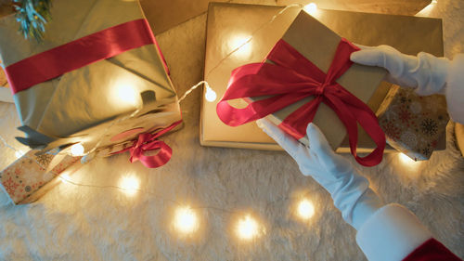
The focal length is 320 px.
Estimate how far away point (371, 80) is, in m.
0.470
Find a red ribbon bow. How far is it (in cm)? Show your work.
Position in the image: (300, 87)
Opposite edges: (231, 76), (376, 117)
Size in pixels = √((376 − 231)² + (117 − 76)²) = 151 px
Real size ≈ 21.5 cm
Depth = focal length × real size ÷ size in pixels = 320 × 21.5 ÷ 151 = 45.6 cm
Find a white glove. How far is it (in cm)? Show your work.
Position in the image: (329, 173)
Opposite edges: (261, 119), (373, 213)
Size in pixels = √((373 − 261)² + (213 − 119)²) = 146 px
Real size ≈ 21.0 cm
Depth = focal length × real size ÷ size in pixels = 320 × 21.0 ÷ 146 = 46.0 cm
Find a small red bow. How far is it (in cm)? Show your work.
Position in the image: (149, 146)
Opposite edges: (111, 153), (181, 122)
Size in pixels = √((181 − 111)² + (153 − 122)²) = 77 px
Real size ≈ 13.9 cm
Depth = focal length × real size ÷ size in pixels = 320 × 13.9 ÷ 77 = 57.8 cm
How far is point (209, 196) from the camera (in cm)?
66.1
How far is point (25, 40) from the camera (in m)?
0.459
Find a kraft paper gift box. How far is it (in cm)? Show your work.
Position in the image: (413, 122)
Opposite edges: (388, 93), (435, 147)
Size in pixels = √((435 − 388)² + (147 − 93)²) = 72 px
Real size ≈ 12.1 cm
Depth = focal length × real size ÷ size in pixels = 320 × 12.1 ÷ 72 = 53.8 cm
